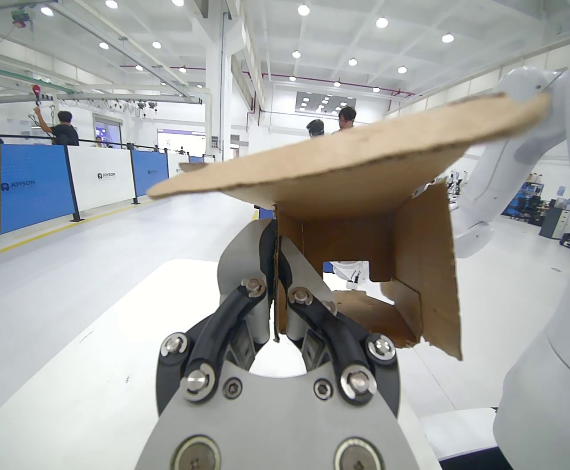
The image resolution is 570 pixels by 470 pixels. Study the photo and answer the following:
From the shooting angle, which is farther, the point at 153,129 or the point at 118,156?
the point at 153,129

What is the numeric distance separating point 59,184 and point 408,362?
13.029ft

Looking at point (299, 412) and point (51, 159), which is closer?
point (299, 412)

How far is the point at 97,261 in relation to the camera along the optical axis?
73.99 inches

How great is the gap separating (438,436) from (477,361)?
1.062 m

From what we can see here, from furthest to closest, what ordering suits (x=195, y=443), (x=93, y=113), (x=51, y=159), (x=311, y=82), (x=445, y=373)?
(x=311, y=82), (x=93, y=113), (x=51, y=159), (x=445, y=373), (x=195, y=443)

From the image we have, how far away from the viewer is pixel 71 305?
52.05 inches

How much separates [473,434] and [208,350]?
92.7 centimetres

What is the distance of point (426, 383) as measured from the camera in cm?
107.3

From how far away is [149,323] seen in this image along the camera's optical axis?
0.431 m

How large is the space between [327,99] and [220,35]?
375.0 cm

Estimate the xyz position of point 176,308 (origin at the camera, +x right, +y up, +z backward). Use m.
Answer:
(-0.233, -0.155, -0.483)

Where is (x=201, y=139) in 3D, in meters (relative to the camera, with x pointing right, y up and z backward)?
(-2.282, 3.040, -6.309)

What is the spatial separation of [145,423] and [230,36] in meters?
6.579

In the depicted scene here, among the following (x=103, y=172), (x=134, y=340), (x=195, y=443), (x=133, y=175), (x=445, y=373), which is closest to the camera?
(x=195, y=443)

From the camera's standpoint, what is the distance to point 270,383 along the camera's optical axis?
6.0 centimetres

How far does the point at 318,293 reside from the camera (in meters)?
0.092

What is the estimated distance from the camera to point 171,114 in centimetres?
593.7

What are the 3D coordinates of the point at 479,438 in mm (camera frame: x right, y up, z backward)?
(582, -570, -524)

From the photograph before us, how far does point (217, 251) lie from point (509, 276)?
11.831ft

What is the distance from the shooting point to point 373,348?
0.071 m

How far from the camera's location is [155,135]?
5.988 m

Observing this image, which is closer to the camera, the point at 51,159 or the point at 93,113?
the point at 51,159
